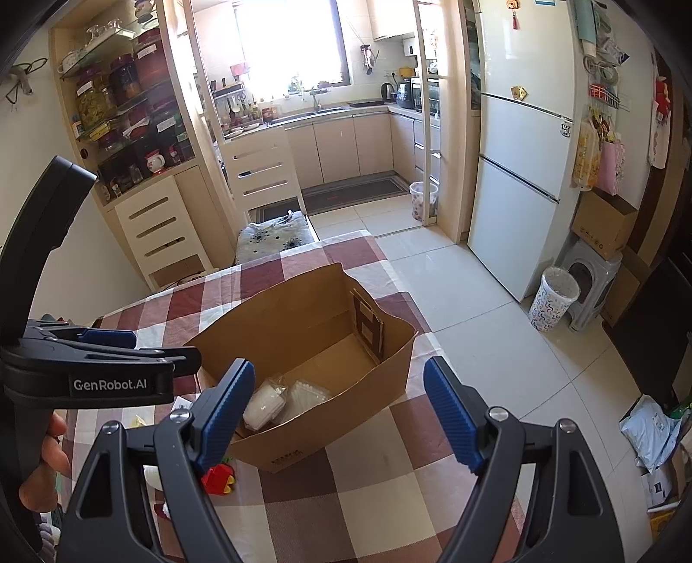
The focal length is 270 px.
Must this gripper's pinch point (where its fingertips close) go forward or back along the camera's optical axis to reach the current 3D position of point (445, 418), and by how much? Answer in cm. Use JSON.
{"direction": "back", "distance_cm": 3.7}

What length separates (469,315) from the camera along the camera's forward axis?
1312 mm

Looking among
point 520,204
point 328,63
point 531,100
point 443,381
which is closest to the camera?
point 443,381

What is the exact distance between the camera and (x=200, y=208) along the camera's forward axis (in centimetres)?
113.3

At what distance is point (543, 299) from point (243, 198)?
5.503ft

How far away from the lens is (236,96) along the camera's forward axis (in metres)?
2.066

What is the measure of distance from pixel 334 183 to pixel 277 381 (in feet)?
8.257

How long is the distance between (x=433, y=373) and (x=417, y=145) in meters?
2.325

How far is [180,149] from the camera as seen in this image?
93.7 cm

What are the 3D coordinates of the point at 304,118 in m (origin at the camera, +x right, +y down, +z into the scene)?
(-0.328, -1.583, 2.083)

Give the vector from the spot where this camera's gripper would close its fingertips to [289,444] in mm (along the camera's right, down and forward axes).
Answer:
(-55, 133, 123)

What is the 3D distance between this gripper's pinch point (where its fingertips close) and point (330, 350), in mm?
320

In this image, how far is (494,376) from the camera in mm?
1049

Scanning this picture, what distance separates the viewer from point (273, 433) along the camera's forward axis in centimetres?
20.6

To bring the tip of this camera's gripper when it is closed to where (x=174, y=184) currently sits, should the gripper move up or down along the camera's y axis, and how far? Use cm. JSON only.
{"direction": "up", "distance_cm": 50.8}

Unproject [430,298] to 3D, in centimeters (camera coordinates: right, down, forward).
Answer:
(50.8, 5.0, 143.9)

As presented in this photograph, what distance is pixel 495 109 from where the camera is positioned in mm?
922

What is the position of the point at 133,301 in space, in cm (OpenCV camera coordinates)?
(-117.8, 6.8, 118.3)

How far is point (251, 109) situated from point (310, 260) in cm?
254.2

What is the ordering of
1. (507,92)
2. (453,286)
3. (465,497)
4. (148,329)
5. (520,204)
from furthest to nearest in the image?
1. (453,286)
2. (520,204)
3. (507,92)
4. (148,329)
5. (465,497)

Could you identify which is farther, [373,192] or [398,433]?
[373,192]

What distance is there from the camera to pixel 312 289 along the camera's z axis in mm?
359

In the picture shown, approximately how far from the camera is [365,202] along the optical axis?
230.7 cm

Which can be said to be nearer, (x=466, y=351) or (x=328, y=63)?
(x=466, y=351)

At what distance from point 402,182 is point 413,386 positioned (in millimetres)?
2487

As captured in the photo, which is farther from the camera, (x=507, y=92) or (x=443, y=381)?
(x=507, y=92)

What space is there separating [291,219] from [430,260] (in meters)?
0.909
